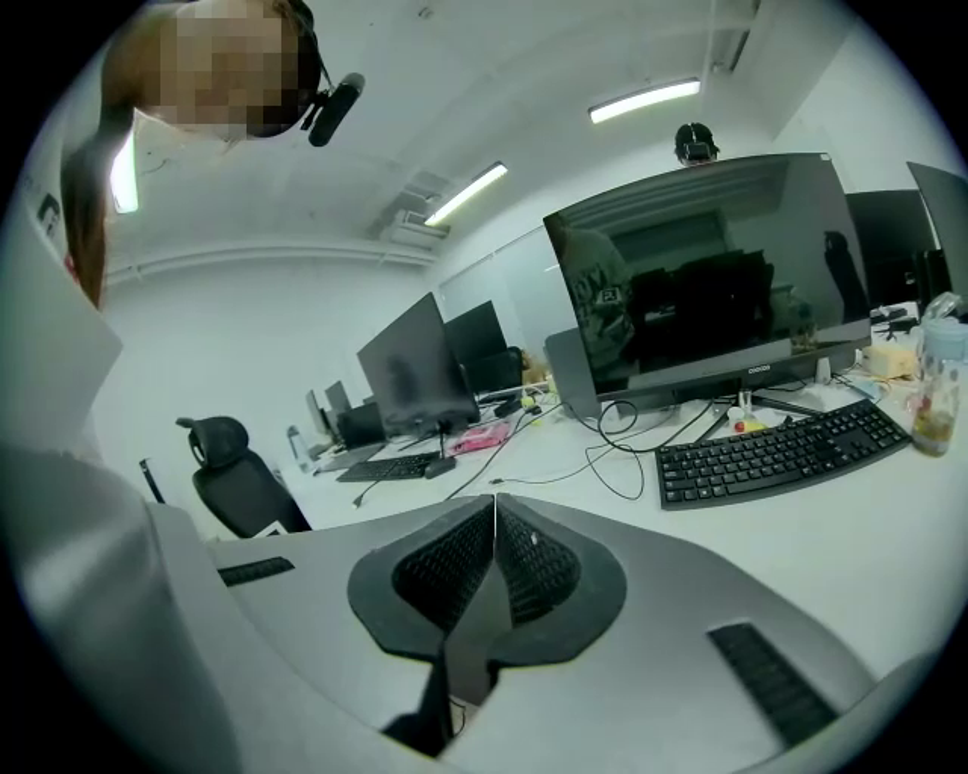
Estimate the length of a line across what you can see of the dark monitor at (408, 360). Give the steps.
Physical span ≈ 38.3 cm
Opposite edges: (393, 322), (435, 427)
Span in pixels = √((435 − 393)² + (427 − 322)²) = 113 px
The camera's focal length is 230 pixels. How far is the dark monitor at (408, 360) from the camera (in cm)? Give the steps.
Distance = focal length × physical span ÷ span in pixels = 230 × 38.3 ÷ 113 = 78.0 cm
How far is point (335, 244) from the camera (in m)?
2.118
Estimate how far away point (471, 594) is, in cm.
8.2
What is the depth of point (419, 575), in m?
0.061
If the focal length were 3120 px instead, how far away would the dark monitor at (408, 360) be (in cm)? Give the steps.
Distance = focal length × physical span ÷ span in pixels = 3120 × 38.3 ÷ 113 = 1057.5 cm
